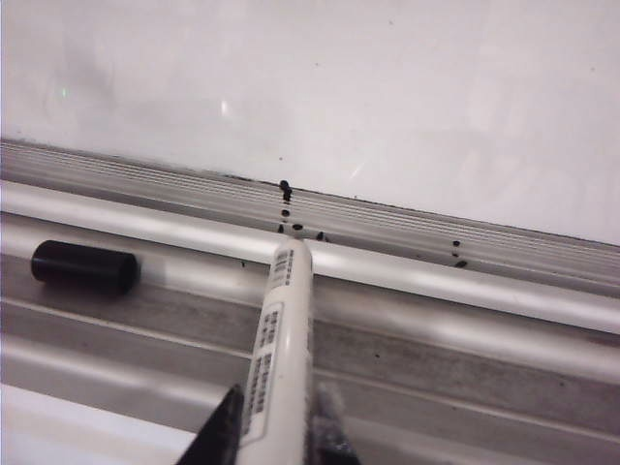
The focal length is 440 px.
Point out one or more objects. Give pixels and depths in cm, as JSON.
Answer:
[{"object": "marker", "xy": [277, 359], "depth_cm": 10.4}, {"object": "loose black cap", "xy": [84, 266], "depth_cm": 15.5}, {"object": "whiteboard tray", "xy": [483, 299], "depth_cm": 16.1}]

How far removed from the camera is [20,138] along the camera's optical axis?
17.7 centimetres

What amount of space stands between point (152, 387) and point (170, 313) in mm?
32

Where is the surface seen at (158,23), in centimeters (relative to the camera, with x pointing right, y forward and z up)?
(-5.1, 14.4, 6.8)

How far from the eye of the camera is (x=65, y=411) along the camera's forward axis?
0.123 m

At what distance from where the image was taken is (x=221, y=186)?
0.544 feet

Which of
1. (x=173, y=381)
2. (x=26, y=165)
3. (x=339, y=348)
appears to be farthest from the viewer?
(x=26, y=165)

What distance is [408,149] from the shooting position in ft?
0.482

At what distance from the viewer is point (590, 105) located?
130 mm

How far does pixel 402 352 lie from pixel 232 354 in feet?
0.183

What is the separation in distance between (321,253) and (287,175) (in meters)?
0.031

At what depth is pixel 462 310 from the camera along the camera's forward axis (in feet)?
0.528

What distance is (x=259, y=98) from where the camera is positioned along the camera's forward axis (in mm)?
149

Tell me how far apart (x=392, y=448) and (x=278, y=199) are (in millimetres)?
91

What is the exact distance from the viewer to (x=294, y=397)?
0.312 ft

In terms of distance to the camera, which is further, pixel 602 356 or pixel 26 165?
pixel 26 165

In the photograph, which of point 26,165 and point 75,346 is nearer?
point 75,346

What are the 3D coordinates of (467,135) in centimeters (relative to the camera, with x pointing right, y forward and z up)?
(4.8, 14.1, 3.1)
